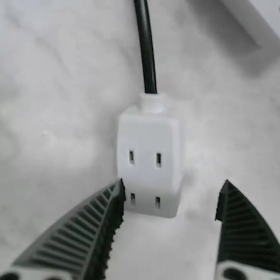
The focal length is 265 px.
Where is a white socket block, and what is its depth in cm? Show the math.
Position in the image: (149, 152)
Edge pixels: (149, 20), (149, 215)
Apparent size = 215 − 20 = 195 px
Physical size ≈ 8.3 cm
Distance from the camera = focal length × physical size / apparent size = 265 × 8.3 / 195 = 11.3 cm
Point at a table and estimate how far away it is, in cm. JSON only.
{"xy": [21, 152], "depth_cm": 12.2}
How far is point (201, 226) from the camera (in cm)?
13.9
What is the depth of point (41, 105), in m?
0.111
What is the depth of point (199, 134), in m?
0.116
